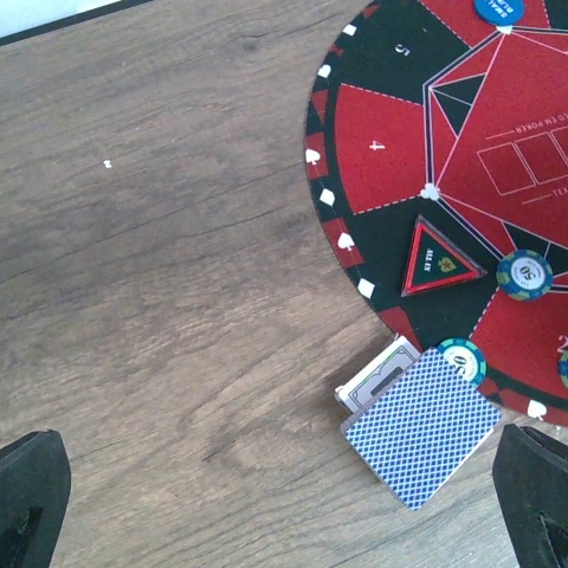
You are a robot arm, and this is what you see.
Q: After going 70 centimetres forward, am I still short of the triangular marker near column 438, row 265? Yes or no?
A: no
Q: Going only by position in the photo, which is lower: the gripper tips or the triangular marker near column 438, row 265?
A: the gripper tips
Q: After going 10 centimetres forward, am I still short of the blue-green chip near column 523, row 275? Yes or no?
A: yes
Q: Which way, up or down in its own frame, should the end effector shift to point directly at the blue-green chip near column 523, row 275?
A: down
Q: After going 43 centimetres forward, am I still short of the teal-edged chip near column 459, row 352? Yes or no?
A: no
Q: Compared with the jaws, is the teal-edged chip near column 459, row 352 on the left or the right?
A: right
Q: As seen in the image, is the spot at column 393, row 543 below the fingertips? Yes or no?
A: yes
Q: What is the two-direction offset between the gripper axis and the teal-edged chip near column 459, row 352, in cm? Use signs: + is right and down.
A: [13.4, 11.7]
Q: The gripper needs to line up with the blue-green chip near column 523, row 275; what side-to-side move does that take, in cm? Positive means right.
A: 19.0
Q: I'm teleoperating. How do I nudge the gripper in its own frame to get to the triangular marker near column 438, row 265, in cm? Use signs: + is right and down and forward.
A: [12.5, 6.6, 26.8]
